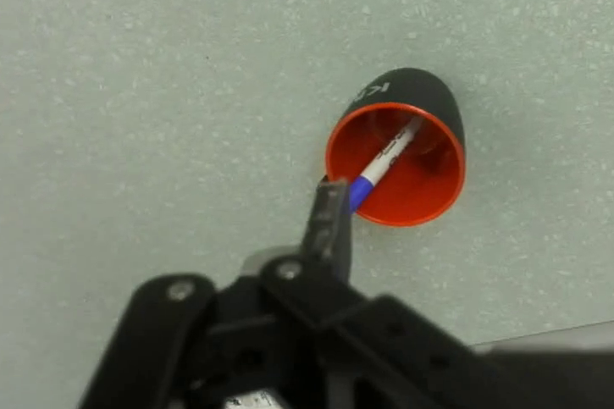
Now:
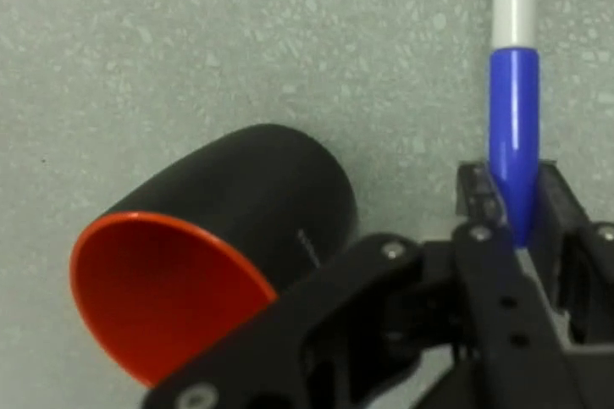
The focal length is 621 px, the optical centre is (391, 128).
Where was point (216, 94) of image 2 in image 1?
[361, 31]
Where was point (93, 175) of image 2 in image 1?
[244, 72]
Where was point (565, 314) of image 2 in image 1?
on the gripper
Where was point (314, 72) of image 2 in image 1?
[432, 27]
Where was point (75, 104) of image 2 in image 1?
[251, 22]
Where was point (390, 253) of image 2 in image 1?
on the gripper
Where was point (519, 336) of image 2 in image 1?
on the gripper
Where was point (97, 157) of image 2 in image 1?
[253, 60]
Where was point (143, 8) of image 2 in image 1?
out of view
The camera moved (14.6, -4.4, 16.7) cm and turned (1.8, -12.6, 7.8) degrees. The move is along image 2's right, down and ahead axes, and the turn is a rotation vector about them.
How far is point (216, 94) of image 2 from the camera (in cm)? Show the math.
In image 1: (361, 31)
Lens distortion: small
With the camera's turn undone = (361, 31) rotated by (-1.8, 12.6, -7.8) degrees = (486, 46)
Parallax in x = 486 − 216 = 270 px
Pixels from centre = 486 − 391 = 95 px
Depth = (focal length × move right − pixels from centre × move ahead) / parallax = (621 × 14.6 − 95 × 16.7) / 270 = (9066.6 − 1586.5) / 270 = 7480.1 / 270 = 27.7 cm
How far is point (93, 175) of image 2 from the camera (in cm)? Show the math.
In image 1: (244, 72)
Lens distortion: small
With the camera's turn undone = (244, 72) rotated by (-1.8, 12.6, -7.8) degrees = (378, 104)
Parallax in x = 378 − 93 = 285 px
Pixels from centre = 378 − 391 = -13 px
Depth = (focal length × move right − pixels from centre × move ahead) / parallax = (621 × 14.6 − (-13) × 16.7) / 285 = (9066.6 − (-217.1)) / 285 = 9283.7 / 285 = 32.6 cm
